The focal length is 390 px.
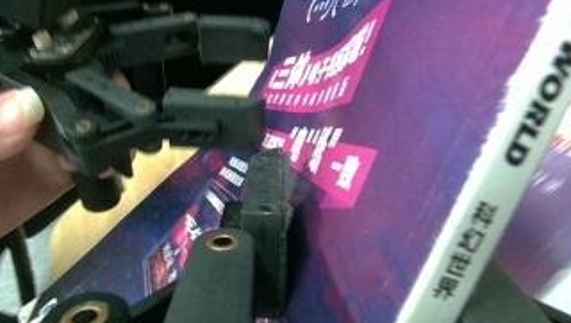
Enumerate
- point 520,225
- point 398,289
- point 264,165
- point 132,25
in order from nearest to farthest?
1. point 398,289
2. point 264,165
3. point 520,225
4. point 132,25

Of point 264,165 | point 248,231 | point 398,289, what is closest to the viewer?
point 398,289

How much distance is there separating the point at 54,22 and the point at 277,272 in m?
0.171

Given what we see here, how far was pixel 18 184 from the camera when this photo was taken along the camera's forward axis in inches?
8.42

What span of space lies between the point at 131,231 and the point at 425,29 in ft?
0.707

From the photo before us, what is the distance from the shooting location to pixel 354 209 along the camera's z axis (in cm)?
7.3

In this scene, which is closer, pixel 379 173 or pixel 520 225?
pixel 379 173

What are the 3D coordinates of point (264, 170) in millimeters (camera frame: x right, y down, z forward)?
(-5, 2, 97)

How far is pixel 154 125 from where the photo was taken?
145mm

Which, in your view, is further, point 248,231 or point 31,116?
point 31,116

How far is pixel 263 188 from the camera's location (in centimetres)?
8.8

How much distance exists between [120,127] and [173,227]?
86 millimetres

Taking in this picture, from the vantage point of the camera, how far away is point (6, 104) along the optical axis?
0.143 m

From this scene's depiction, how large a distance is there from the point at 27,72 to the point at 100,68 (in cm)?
3.1

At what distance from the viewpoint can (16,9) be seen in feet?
0.517

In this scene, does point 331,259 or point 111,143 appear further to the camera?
point 111,143

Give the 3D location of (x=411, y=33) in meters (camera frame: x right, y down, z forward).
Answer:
(0.024, -0.025, 0.074)

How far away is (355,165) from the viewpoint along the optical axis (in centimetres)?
7.8

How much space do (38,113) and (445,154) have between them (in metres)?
0.151

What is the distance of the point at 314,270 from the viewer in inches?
3.15

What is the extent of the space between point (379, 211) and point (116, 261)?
0.205 meters

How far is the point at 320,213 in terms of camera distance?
0.086m

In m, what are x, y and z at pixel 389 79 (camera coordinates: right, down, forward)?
(0.020, -0.016, 0.076)
